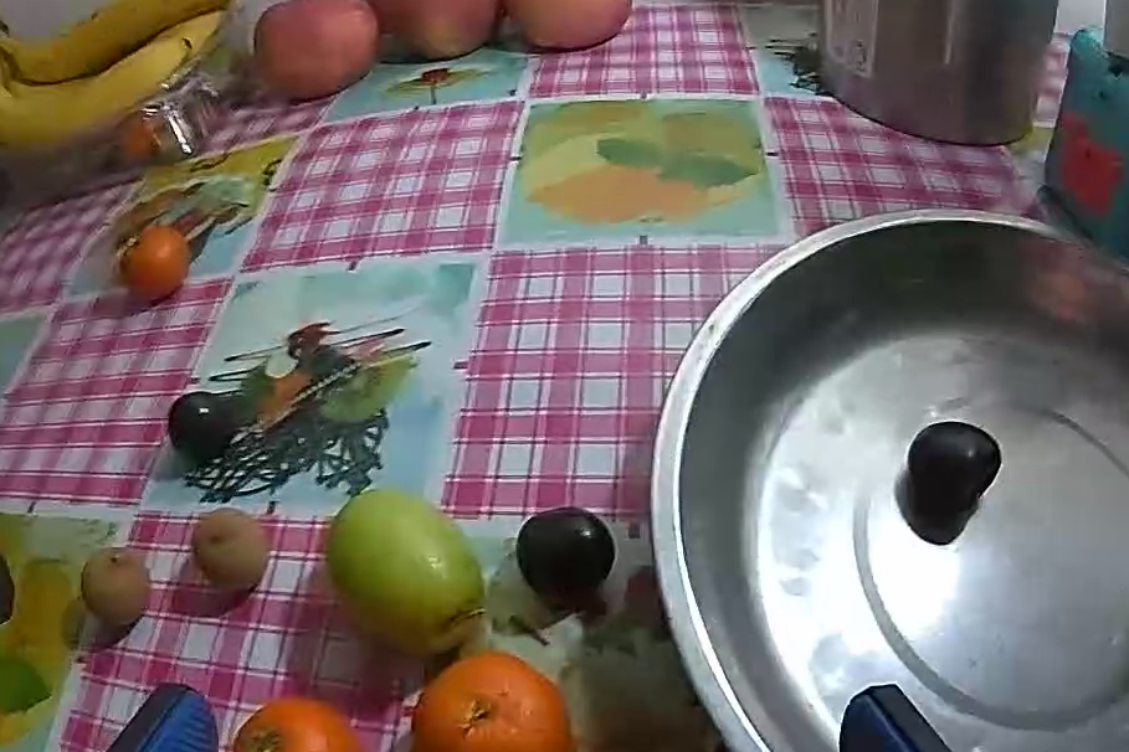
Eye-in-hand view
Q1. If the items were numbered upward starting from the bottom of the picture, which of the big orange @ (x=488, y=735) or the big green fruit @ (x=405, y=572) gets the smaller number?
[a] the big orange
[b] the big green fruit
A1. a

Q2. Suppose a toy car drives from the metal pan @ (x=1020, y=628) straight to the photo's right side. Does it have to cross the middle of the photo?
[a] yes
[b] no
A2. b

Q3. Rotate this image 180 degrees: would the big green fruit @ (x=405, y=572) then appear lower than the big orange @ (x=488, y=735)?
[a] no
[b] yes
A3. b

